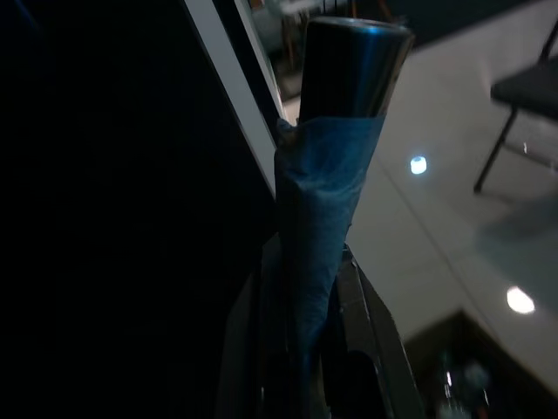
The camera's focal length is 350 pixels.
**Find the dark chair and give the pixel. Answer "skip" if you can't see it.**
(522,97)

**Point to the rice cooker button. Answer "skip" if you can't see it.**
skip

